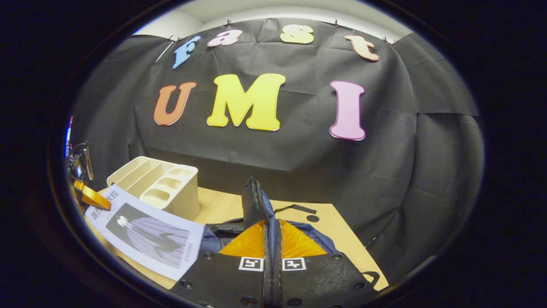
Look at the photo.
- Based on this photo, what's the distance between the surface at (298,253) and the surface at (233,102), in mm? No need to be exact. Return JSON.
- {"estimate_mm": 670}
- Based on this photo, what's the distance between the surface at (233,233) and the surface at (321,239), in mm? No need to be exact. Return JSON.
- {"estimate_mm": 253}
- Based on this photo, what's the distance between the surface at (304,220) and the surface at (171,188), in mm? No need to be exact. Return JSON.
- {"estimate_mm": 500}
